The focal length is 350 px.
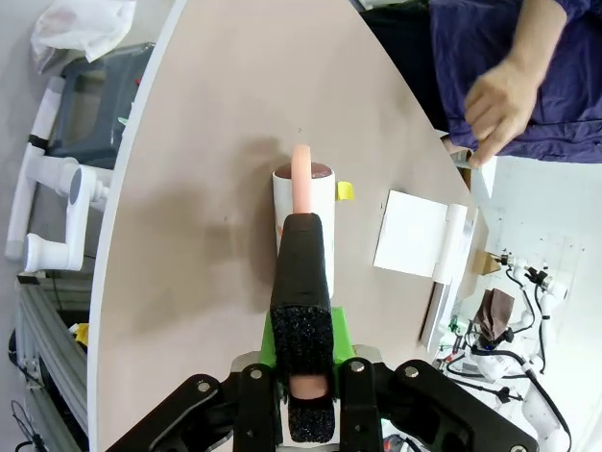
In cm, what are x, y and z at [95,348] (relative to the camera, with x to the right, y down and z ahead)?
(-11.5, 6.7, 16.2)

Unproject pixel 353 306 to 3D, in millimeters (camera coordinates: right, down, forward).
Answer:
(66, 100, 422)

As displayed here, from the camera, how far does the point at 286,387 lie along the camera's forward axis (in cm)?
11.0

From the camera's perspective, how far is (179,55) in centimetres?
16.9

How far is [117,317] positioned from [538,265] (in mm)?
4243

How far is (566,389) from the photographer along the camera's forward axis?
280.8 cm

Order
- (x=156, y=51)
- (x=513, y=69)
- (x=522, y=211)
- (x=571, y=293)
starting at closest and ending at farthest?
(x=156, y=51)
(x=513, y=69)
(x=571, y=293)
(x=522, y=211)

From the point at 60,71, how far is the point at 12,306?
647mm

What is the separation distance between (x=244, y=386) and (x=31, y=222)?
38.16 inches

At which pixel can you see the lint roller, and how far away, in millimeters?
[306,202], 180 millimeters

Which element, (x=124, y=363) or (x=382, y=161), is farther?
(x=382, y=161)

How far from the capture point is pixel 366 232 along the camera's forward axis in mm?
406

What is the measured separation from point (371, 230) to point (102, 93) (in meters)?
0.567

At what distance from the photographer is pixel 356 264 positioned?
15.78 inches

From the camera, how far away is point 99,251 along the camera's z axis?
16.4 cm

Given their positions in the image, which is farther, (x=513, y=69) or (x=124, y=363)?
(x=513, y=69)

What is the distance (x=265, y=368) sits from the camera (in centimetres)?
10.5

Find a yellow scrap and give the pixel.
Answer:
(344, 189)

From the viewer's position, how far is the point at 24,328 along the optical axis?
1.979 ft
